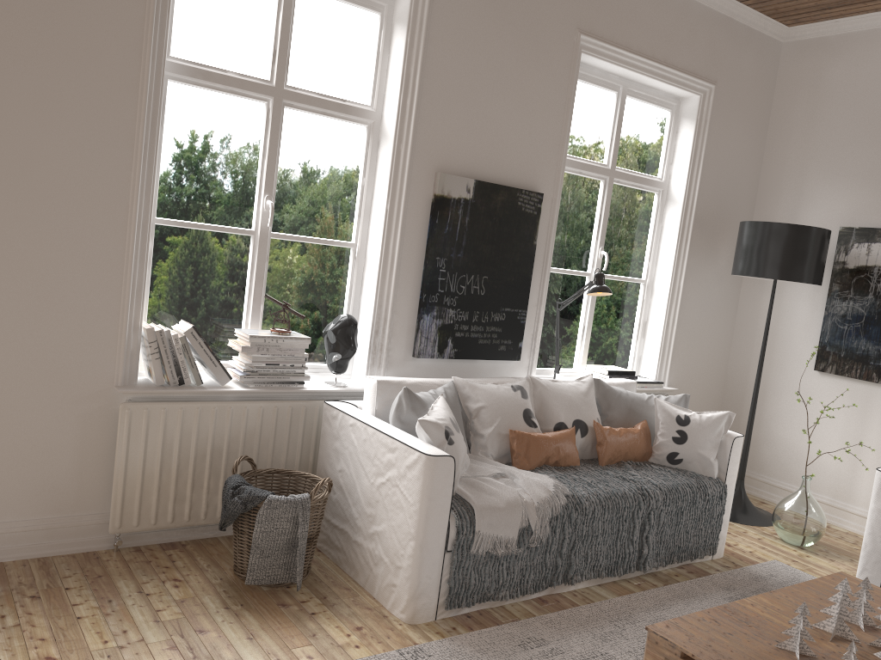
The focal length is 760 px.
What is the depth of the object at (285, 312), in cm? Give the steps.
Opposite edges: (265, 294), (305, 318)
Real size: about 20.7 cm
Apparent size = sqrt((305 - 265)^2 + (318 - 294)^2) = 47 px
Depth = focal length * real size / apparent size = 760 * 20.7 / 47 = 334.7 cm
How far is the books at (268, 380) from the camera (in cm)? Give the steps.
Opposite edges: (233, 380), (304, 380)
Real size: about 31.5 cm
Apparent size = 304 - 233 = 71 px
Depth = focal length * real size / apparent size = 760 * 31.5 / 71 = 337.2 cm
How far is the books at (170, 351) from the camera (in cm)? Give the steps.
Opposite edges: (161, 325), (176, 385)
Real size: about 25.6 cm
Apparent size = sqrt((176 - 161)^2 + (385 - 325)^2) = 62 px
Depth = focal length * real size / apparent size = 760 * 25.6 / 62 = 313.8 cm
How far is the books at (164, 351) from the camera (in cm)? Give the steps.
Opposite edges: (159, 326), (173, 386)
Real size: about 25.3 cm
Apparent size = sqrt((173 - 159)^2 + (386 - 326)^2) = 62 px
Depth = focal length * real size / apparent size = 760 * 25.3 / 62 = 310.1 cm
